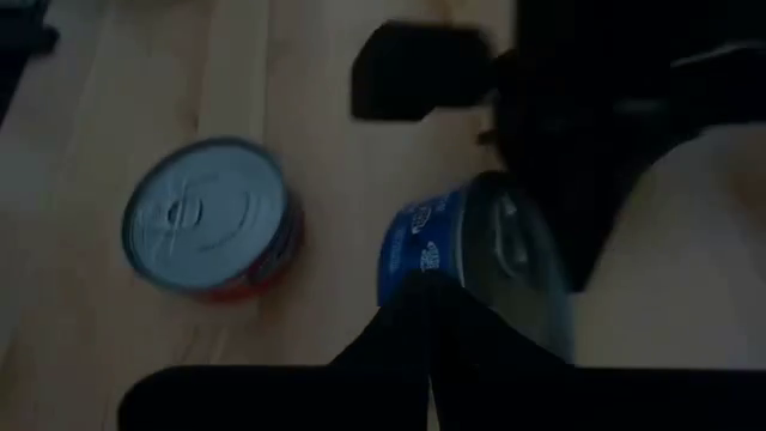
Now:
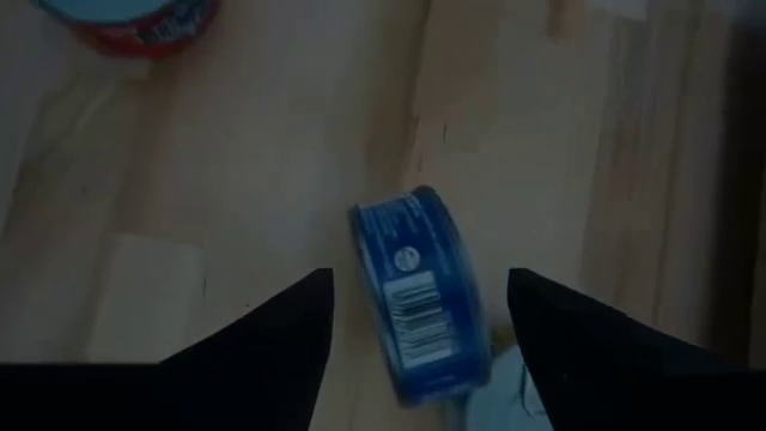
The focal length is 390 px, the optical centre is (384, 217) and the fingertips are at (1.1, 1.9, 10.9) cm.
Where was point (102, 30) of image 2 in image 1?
[220, 287]
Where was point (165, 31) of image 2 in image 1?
[268, 266]
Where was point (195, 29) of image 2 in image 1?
[291, 253]
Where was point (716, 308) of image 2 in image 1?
out of view
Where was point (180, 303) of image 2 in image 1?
out of view
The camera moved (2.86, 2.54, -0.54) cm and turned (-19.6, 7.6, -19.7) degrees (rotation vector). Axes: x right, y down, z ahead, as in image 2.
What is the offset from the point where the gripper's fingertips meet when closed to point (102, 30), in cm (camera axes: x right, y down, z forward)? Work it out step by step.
Same point in image 1: (220, 287)
Lens distortion: small
Without the rotation = (220, 287) rotated by (19.6, -7.6, 19.7) degrees = (159, 80)
Parallax in x = 159 - 102 = 57 px
Pixels from centre = 159 - 384 = -225 px
Depth = (focal length * move right - pixels from centre * move ahead) / parallax = (390 * 2.86 - (-225) * (-0.54)) / 57 = (1115.4 - 121.5) / 57 = 993.9 / 57 = 17.4 cm
Right of the camera ≈ -12.8 cm
Down from the camera ≈ -8.5 cm
From the fingertips = (right, down, depth) - fingertips = (-12.8, -8.5, 17.4) - (1.1, 1.9, 10.9) = (-13.9, -10.4, 6.5) cm
If I closed now, would that point be between the fingertips? no
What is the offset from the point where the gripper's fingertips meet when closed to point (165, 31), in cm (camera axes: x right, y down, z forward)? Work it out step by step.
Same point in image 1: (268, 266)
Lens distortion: small
Without the rotation = (268, 266) rotated by (19.6, -7.6, 19.7) degrees = (218, 77)
Parallax in x = 218 - 165 = 53 px
Pixels from centre = 218 - 384 = -166 px
Depth = (focal length * move right - pixels from centre * move ahead) / parallax = (390 * 2.86 - (-166) * (-0.54)) / 53 = (1115.4 - 89.64) / 53 = 1025.76 / 53 = 19.4 cm
Right of the camera ≈ -11.0 cm
Down from the camera ≈ -9.4 cm
From the fingertips = (right, down, depth) - fingertips = (-11.0, -9.4, 19.4) - (1.1, 1.9, 10.9) = (-12.1, -11.3, 8.5) cm
If I closed now, would that point be between the fingertips? no
